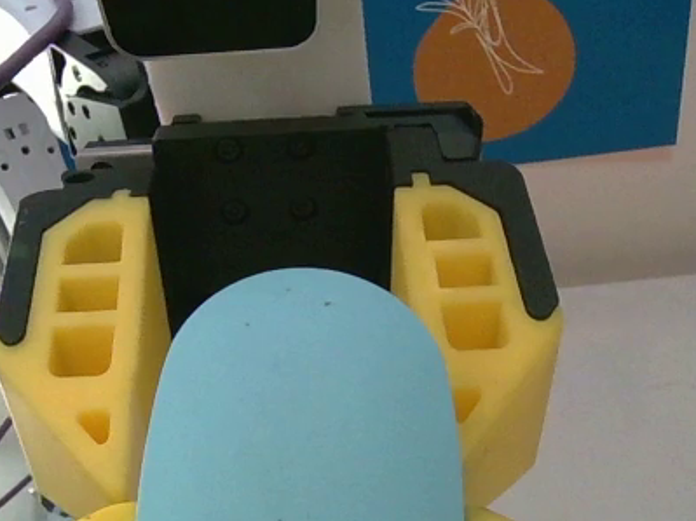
From the camera, how far is the spot at pixel x=562, y=274?
A) 84 centimetres B) 149 centimetres
Answer:
A) 84 centimetres
Quick one: depth of the spot at pixel x=65, y=392?
A) 10 centimetres B) 6 centimetres
Answer:
A) 10 centimetres
Along the viewing direction, how far away is the spot at pixel x=525, y=166?
A) 78 centimetres B) 155 centimetres C) 308 centimetres D) 612 centimetres
Answer:
A) 78 centimetres
